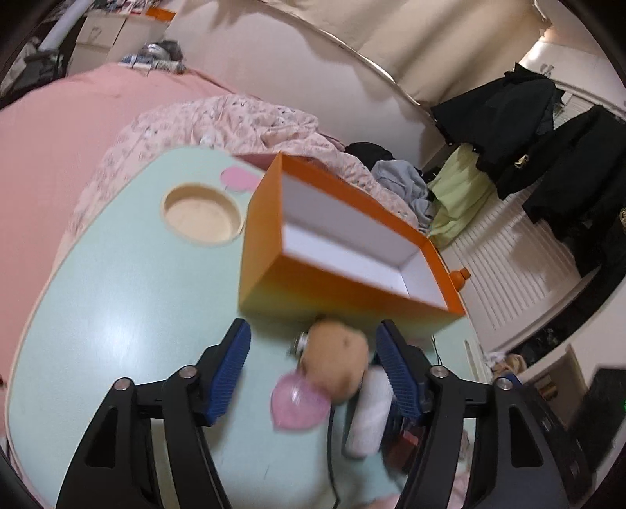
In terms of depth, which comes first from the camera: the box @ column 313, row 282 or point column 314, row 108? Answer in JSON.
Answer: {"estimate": "box @ column 313, row 282"}
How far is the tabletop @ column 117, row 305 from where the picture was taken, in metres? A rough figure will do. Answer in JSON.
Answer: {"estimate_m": 0.11}
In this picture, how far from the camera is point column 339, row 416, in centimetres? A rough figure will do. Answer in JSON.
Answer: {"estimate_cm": 15}
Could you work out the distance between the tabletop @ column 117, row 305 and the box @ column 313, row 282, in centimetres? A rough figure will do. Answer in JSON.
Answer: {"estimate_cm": 13}
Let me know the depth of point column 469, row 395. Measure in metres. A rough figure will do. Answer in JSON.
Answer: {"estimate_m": 0.06}
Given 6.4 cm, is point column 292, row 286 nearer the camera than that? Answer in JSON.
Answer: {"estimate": false}
